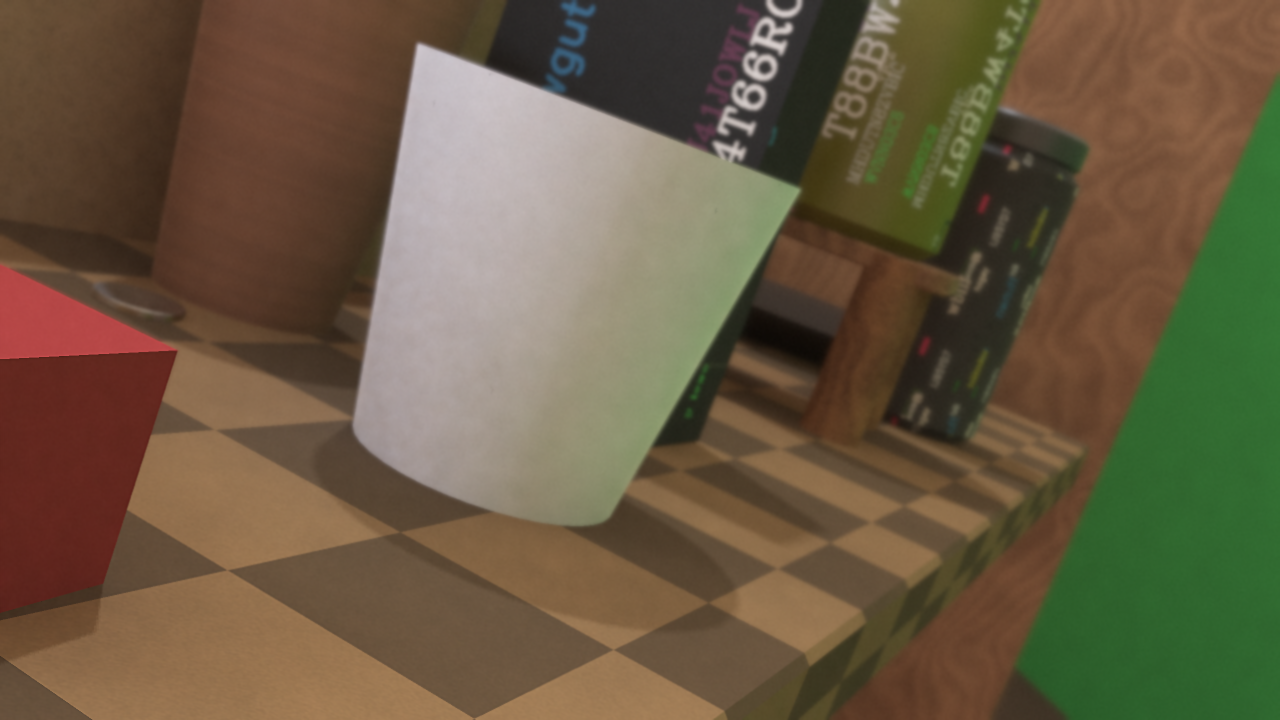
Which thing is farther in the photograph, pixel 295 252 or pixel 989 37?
pixel 989 37

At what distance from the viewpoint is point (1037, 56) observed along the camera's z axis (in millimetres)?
871

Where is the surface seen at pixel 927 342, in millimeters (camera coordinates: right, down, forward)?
(127, -8, 585)

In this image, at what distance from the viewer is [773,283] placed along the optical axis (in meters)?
0.888

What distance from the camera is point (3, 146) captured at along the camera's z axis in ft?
1.142

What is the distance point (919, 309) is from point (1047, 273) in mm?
352

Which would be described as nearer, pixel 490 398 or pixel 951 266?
pixel 490 398

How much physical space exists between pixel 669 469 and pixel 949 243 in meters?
0.268

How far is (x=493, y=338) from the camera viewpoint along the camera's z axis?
257mm

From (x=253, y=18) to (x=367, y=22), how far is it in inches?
1.09

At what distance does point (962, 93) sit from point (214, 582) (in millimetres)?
372

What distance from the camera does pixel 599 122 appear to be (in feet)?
0.795

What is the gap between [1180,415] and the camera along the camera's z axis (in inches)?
125.41

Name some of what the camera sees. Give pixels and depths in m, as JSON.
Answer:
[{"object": "jar", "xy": [992, 272], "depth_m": 0.578}]

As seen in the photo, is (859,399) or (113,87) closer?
(113,87)

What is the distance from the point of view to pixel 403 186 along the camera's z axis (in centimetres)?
26.9

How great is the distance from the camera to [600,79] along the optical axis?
15.00 inches

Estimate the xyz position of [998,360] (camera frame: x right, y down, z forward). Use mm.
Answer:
(161, 0, 594)
